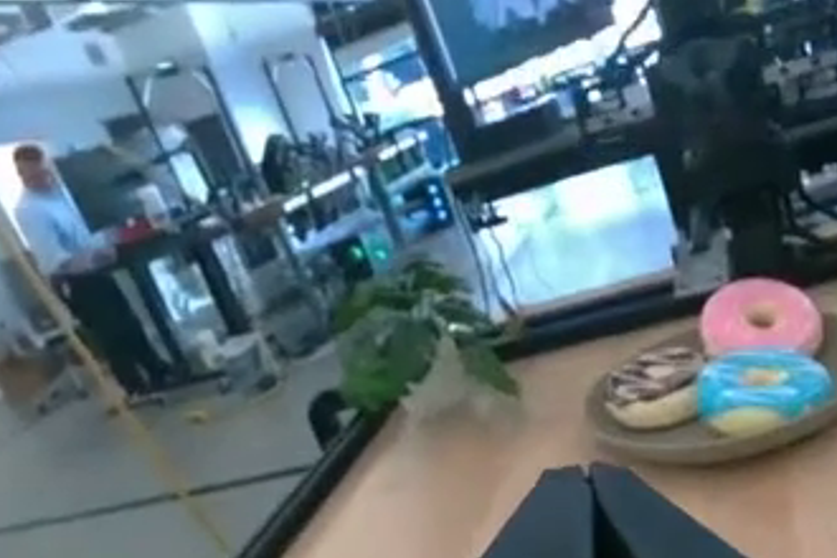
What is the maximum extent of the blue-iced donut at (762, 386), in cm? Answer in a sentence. The physical length of the blue-iced donut at (762, 386) comes to roughly 8.0 cm.
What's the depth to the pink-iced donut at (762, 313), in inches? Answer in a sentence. The camera sees the pink-iced donut at (762, 313) at a depth of 23.0 in.
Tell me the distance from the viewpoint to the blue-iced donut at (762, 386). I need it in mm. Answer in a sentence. In camera coordinates, the blue-iced donut at (762, 386) has a depth of 502 mm.
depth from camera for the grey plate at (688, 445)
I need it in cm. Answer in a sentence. Seen from the camera, the grey plate at (688, 445) lies at a depth of 49.2 cm.
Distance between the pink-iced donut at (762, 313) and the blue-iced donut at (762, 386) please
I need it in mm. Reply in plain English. Straight-line distance, the pink-iced donut at (762, 313) to the blue-iced donut at (762, 386): 98 mm.
